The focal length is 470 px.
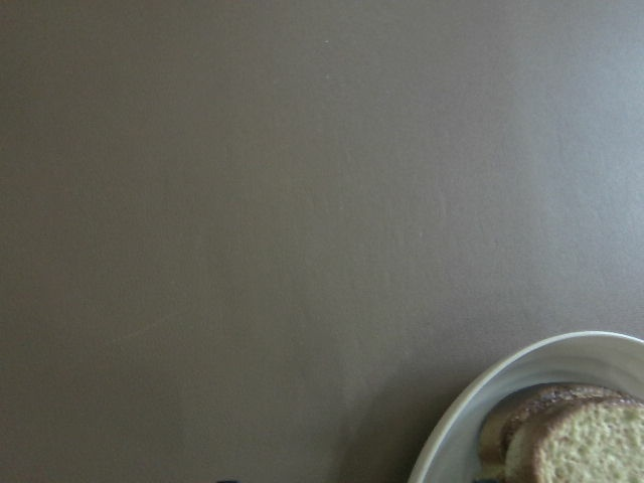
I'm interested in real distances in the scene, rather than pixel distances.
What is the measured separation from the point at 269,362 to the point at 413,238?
0.090 metres

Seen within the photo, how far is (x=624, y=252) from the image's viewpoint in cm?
26.9

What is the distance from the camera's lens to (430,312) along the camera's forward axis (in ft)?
0.733

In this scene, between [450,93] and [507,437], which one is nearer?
[507,437]

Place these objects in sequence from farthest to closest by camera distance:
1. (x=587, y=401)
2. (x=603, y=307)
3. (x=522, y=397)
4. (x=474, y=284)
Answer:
(x=603, y=307) > (x=474, y=284) > (x=522, y=397) > (x=587, y=401)

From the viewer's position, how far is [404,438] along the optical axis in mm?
208

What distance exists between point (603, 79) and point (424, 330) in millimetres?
201

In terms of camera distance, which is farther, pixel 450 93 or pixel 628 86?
pixel 628 86

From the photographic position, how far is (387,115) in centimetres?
23.5

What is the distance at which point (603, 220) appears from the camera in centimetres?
26.8

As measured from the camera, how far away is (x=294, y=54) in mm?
224

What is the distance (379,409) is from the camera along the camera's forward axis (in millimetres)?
207

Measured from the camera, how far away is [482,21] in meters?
0.265

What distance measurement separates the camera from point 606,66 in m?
0.291

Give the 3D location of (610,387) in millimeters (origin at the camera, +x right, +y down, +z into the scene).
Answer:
(142, 71, 230)

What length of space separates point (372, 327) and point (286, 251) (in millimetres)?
53

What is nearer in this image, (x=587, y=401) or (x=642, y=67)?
(x=587, y=401)

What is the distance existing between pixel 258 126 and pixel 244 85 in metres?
0.020

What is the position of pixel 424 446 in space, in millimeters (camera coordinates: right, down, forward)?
(42, 83, 193)

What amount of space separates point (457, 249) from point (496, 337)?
0.048 m

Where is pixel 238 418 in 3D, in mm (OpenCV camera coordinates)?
(-33, 70, 188)

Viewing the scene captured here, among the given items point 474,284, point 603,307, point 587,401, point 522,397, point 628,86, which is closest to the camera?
point 587,401

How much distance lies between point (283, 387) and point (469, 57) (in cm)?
19.9
